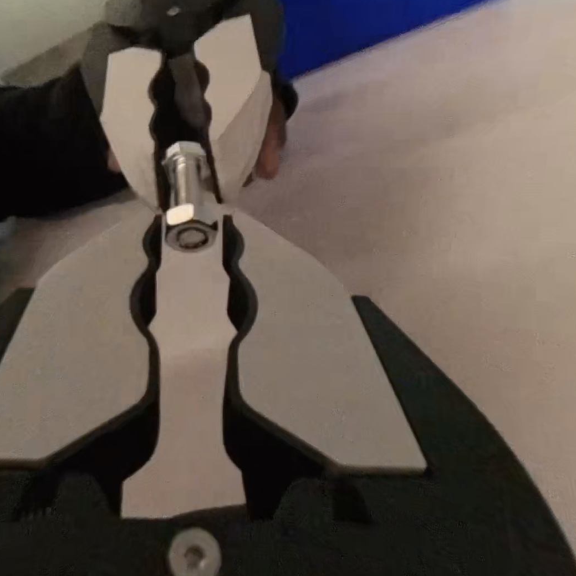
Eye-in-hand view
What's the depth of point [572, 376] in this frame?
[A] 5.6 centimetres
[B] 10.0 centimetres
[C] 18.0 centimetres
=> [C] 18.0 centimetres
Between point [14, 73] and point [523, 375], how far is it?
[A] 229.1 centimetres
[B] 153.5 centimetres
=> [B] 153.5 centimetres
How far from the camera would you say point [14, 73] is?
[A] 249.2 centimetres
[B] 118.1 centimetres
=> [B] 118.1 centimetres
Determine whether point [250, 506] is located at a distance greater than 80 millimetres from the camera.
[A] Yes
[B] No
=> [A] Yes
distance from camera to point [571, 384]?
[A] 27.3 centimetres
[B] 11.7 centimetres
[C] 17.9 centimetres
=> [C] 17.9 centimetres
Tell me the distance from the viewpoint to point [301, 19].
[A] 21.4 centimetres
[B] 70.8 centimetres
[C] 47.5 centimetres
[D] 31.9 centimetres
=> [D] 31.9 centimetres
